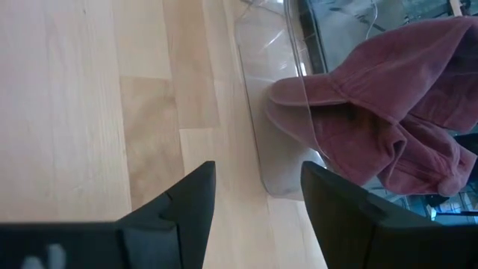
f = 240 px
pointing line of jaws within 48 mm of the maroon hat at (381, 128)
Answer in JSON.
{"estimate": false}

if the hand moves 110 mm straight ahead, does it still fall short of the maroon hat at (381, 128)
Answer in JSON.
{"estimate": false}

